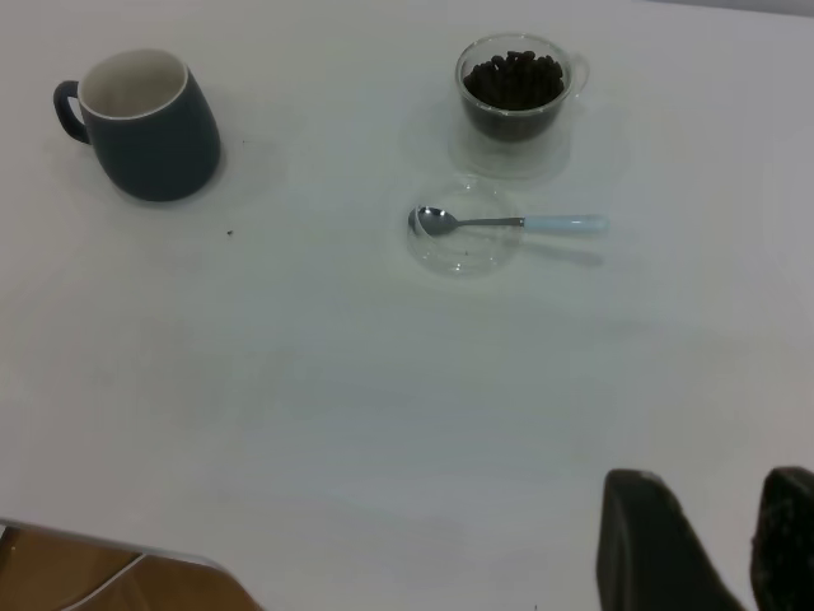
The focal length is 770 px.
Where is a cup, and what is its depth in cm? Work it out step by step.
Position in the image: (150, 130)
Opposite edges: (96, 154), (203, 97)
Apparent span = sqrt((203 - 96)**2 + (154 - 97)**2) = 121 px
Real span ~ 8.8 cm
Distance from the camera = focal length * real span / apparent span = 770 * 8.8 / 121 = 56.0 cm
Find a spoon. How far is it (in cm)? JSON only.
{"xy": [436, 222], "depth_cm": 58.5}
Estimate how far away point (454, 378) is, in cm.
51.7
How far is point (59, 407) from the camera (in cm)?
51.7
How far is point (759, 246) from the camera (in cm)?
56.2
